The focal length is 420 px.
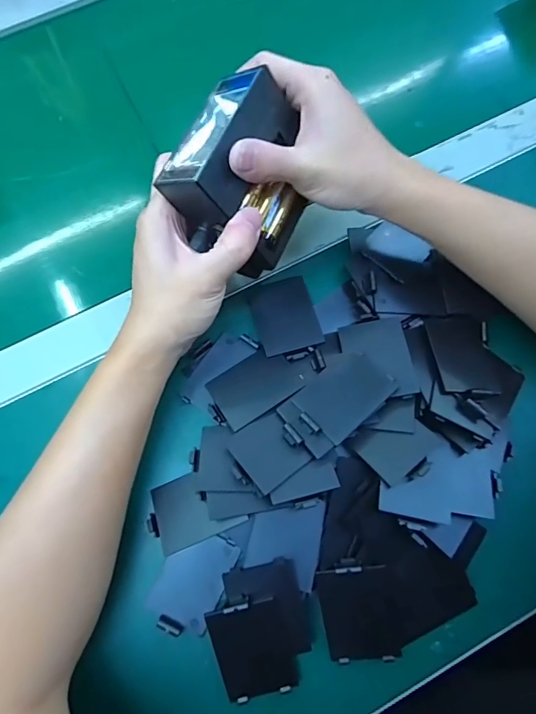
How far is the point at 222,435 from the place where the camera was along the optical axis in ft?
0.960

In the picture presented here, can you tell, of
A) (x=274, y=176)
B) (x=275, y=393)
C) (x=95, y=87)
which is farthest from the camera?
(x=95, y=87)

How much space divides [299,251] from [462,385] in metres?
0.161

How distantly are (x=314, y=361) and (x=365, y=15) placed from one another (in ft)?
1.338

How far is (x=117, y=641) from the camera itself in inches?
10.61

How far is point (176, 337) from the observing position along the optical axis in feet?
0.858

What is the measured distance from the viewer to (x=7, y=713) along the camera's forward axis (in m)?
0.203

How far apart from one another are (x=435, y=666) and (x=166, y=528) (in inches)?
7.80

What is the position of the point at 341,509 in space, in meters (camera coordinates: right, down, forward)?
(0.048, 0.099, 0.274)

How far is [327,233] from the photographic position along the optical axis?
34.7 centimetres

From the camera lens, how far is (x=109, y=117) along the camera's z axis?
579mm

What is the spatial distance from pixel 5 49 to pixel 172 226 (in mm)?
428

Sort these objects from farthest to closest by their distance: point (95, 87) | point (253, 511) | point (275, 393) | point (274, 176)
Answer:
point (95, 87)
point (275, 393)
point (253, 511)
point (274, 176)

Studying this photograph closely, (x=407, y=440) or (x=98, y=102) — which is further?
(x=98, y=102)

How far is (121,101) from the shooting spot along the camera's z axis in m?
0.560

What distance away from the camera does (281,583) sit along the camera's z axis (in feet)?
0.866

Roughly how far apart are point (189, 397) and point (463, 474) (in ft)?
0.651

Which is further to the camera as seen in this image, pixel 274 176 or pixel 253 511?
pixel 253 511

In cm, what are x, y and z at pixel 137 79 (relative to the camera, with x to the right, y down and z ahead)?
(-16.6, -35.3, 53.7)

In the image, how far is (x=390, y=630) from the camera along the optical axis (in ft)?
0.895

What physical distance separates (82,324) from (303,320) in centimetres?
18.4

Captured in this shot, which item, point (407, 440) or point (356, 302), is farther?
point (356, 302)

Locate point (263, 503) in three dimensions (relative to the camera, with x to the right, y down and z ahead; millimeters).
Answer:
(-3, 94, 270)
